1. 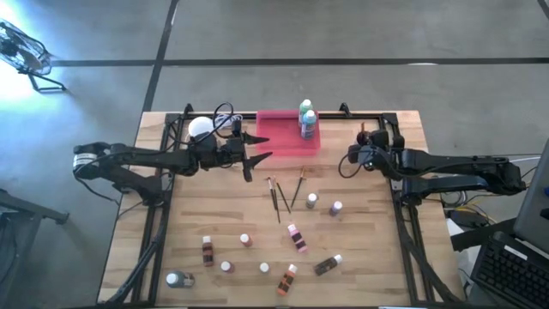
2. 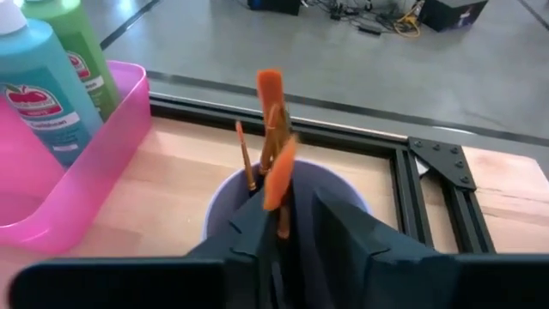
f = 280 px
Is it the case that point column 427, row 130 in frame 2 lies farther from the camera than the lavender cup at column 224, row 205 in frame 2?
Yes
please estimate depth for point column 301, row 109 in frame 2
Maybe 166.9 centimeters.
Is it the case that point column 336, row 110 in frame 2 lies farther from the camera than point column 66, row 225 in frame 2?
Yes
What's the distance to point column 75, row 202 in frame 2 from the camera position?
The depth is 21.3 centimeters.
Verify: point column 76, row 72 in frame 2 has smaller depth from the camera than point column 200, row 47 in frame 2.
Yes
